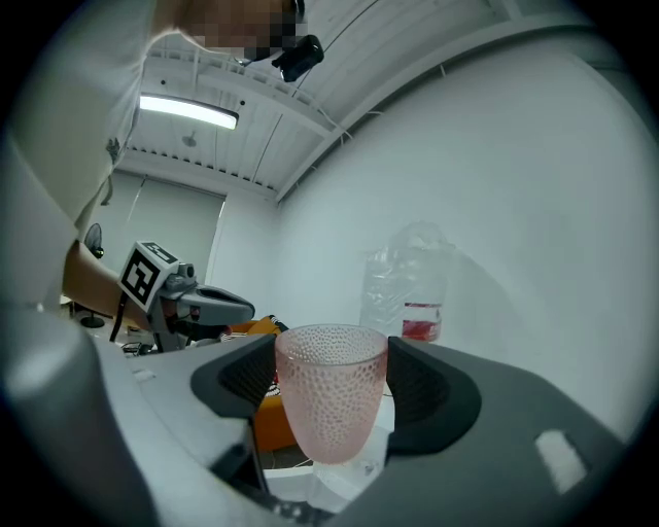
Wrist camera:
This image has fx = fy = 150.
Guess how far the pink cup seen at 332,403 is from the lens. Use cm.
6.5 centimetres.

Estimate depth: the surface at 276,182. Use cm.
270.2 centimetres.

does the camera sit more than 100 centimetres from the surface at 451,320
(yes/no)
No.

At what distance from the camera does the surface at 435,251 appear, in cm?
38.1 centimetres.

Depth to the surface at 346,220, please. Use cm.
122.8 centimetres.

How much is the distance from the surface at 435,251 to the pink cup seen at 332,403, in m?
0.434 metres.

